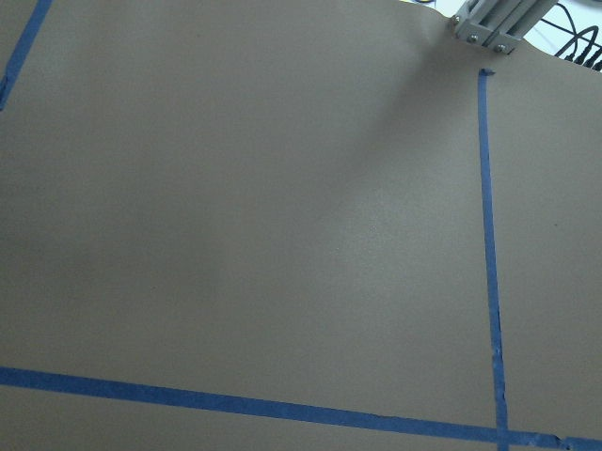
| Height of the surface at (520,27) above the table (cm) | 4 |
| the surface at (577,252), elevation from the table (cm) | 0 |
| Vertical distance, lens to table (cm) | 30 |
